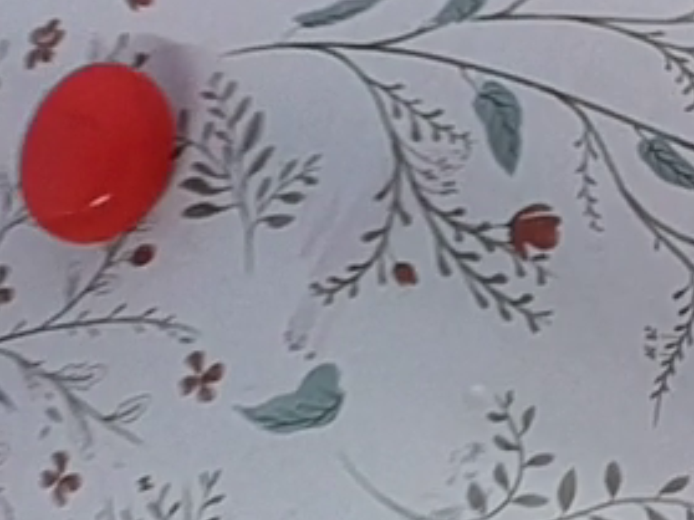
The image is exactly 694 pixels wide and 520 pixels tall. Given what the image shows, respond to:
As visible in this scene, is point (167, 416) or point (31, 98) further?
point (31, 98)

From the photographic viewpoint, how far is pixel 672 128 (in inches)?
6.74

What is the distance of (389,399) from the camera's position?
0.606ft

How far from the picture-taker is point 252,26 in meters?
0.23

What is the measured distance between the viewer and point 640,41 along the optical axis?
17.9 cm

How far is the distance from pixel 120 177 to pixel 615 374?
13.0cm

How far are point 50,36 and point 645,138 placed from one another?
188 millimetres

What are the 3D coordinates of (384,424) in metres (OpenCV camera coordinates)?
(0.008, 0.036, 0.184)

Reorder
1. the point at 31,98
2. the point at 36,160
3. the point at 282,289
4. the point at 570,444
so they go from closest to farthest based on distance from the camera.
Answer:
the point at 570,444 < the point at 282,289 < the point at 36,160 < the point at 31,98

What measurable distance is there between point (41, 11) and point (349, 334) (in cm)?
16.2

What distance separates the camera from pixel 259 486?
0.19m

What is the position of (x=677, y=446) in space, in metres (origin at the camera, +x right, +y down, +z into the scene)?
(0.065, 0.037, 0.157)

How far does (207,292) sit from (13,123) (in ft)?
0.33

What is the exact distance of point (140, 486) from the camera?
0.21 meters

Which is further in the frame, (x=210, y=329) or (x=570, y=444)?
(x=210, y=329)

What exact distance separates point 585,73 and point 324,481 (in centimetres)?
10.9

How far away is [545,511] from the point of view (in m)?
0.17

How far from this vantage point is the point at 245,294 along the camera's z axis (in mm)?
206

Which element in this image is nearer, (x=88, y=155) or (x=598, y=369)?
(x=598, y=369)

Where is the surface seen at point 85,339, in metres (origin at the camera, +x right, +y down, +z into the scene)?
(-0.072, 0.020, 0.225)

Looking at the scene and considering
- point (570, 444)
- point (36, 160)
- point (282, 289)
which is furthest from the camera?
point (36, 160)

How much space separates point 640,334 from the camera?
0.17 metres

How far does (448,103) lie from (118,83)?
87 millimetres
